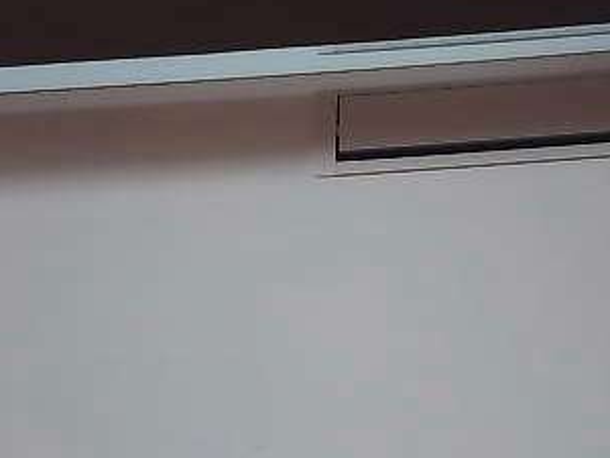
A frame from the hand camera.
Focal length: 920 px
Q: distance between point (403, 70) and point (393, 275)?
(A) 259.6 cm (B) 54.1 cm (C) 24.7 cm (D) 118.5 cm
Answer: (C)
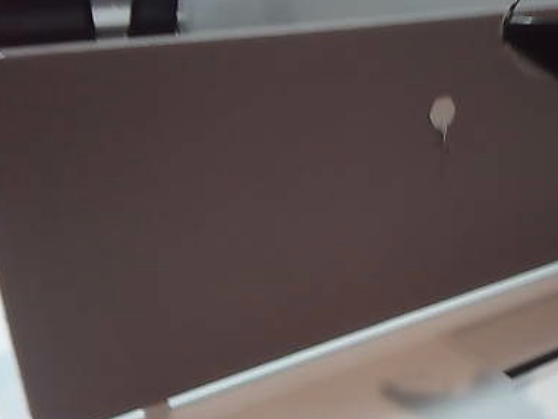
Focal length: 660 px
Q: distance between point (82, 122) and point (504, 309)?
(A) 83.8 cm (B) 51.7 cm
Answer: (B)
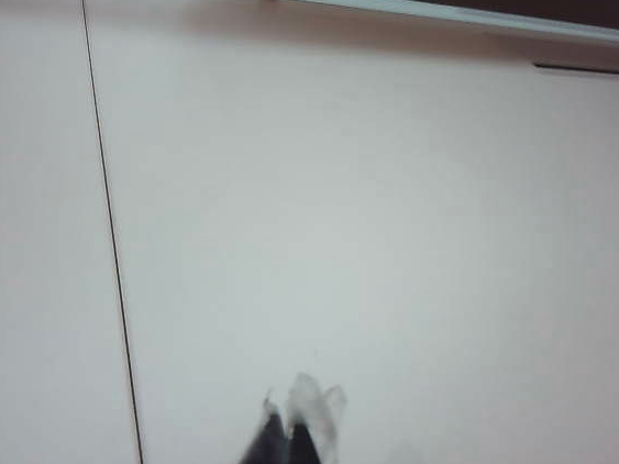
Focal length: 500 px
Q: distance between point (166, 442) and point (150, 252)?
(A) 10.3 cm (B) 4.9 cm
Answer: (A)
